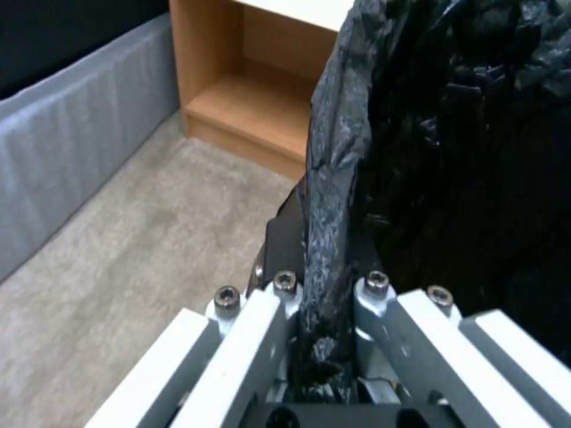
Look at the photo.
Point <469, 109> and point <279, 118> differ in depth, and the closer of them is point <469, 109>.
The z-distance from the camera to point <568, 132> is fifteen centimetres.
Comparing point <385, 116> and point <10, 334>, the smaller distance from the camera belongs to point <385, 116>.
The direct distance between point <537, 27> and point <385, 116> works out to eight centimetres.
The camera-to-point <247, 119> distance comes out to seventy-two centimetres.
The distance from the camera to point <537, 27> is fourteen centimetres.
